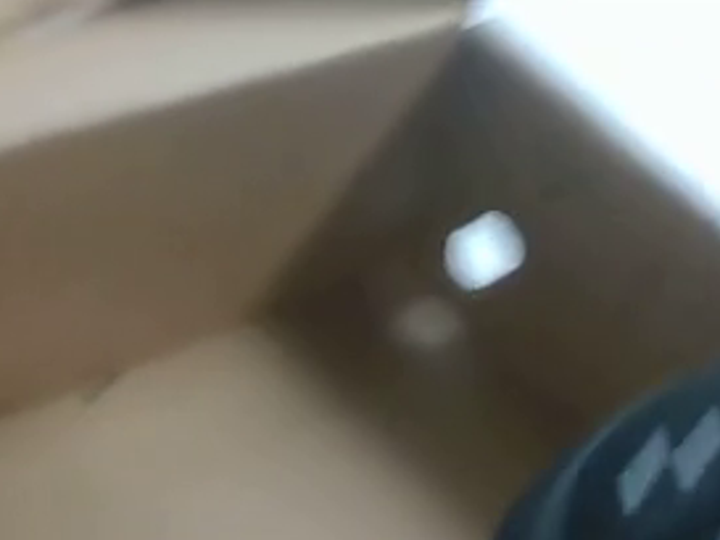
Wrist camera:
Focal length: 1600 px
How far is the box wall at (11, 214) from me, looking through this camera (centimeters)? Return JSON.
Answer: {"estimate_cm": 48.0}
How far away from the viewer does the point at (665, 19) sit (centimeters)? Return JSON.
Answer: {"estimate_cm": 83.7}
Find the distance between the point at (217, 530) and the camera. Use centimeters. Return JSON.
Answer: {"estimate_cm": 52.7}
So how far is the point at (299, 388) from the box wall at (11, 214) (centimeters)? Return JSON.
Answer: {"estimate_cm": 14.5}
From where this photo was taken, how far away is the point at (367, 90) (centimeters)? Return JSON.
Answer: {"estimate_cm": 55.3}
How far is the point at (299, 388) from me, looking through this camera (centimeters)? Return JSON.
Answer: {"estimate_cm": 58.3}
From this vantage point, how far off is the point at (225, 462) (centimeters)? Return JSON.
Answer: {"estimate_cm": 54.9}
